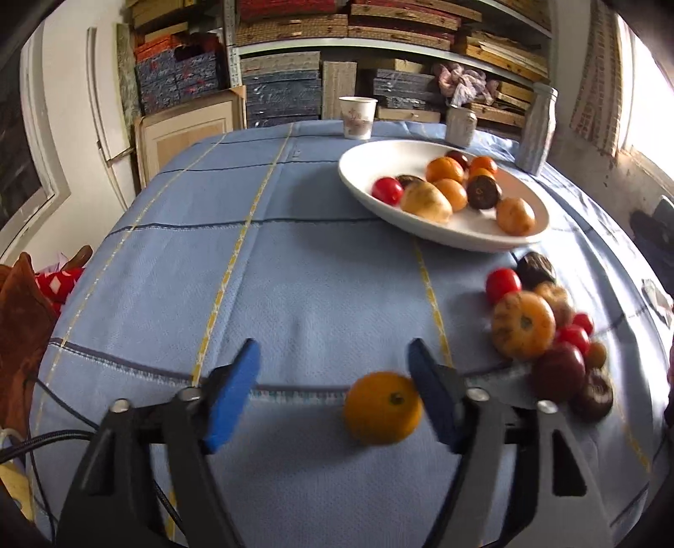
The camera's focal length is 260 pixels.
For the white oval bowl located at (464, 243) and pixel (189, 404), which is farther from the camera?
white oval bowl located at (464, 243)
Relative to the camera, is the small orange located at (383, 408) farther off than pixel (471, 477)?
yep
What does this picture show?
It shows a robot-style gripper over a cloth-covered table with colourful round produce, a white dish and a cup on it.
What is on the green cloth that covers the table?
The cloth is blue, not green, and it has a white dish and round fruit or vegetables on it.
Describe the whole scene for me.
A table with a blue cloth holds a white dish of round fruit or vegetables, with more of them lying loose on the cloth. Two gripper fingers reach in from the bottom, near a single orange fruit. Behind the table are shelves stacked with boxes, and bright light comes in from the right.
Give an estimate of the distance between the white oval bowl located at (464, 243) and the small orange located at (383, 408). Answer in centimetres. Round it. Leave out the unit.
14
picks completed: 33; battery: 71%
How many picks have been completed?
33 picks have been completed.
